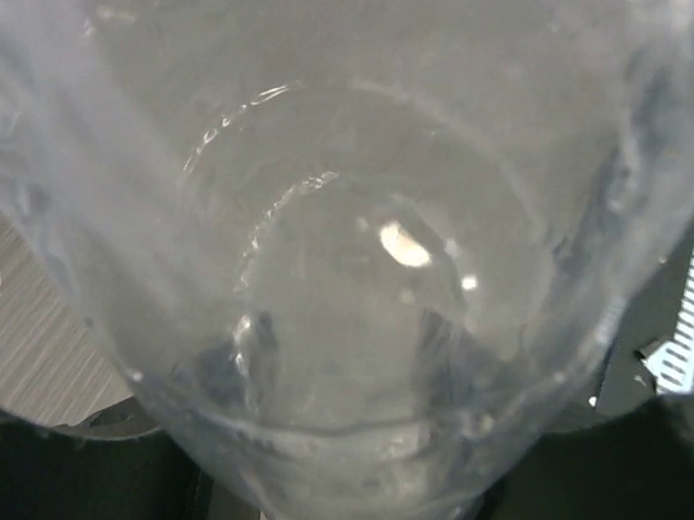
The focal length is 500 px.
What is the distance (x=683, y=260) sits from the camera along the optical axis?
0.432m

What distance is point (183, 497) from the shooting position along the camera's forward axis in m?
0.066

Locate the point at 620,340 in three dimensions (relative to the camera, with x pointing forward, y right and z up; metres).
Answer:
(0.397, 0.221, -0.065)

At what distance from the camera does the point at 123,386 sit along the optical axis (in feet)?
1.148

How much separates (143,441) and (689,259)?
1.643 ft

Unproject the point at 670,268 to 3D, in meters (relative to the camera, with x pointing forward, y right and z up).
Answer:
(0.428, 0.283, -0.007)

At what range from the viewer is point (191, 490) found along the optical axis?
0.227 feet

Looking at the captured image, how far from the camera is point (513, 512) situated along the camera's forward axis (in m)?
0.063

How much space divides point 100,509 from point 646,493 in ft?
0.168

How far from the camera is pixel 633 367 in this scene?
38.8 centimetres

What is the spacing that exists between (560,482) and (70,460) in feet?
0.159

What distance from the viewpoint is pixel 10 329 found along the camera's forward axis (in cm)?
35.8

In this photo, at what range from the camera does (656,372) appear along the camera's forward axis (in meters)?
0.388

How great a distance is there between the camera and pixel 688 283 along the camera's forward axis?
0.424 meters

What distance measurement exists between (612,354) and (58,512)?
42.4cm

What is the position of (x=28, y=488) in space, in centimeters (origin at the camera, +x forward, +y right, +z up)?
(4.0, -2.6, -1.8)

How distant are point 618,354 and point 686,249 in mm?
130
